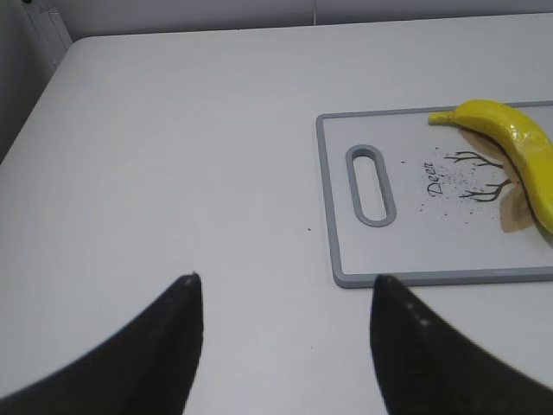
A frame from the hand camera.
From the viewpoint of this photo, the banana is 44.3 centimetres away.
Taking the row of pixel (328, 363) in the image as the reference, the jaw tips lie above it.
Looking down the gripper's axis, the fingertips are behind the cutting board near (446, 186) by 31.3 centimetres.
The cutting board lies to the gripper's right.
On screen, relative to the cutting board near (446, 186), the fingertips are lower.
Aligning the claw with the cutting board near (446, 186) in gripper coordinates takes 16.7 centimetres right and 7.2 centimetres down.
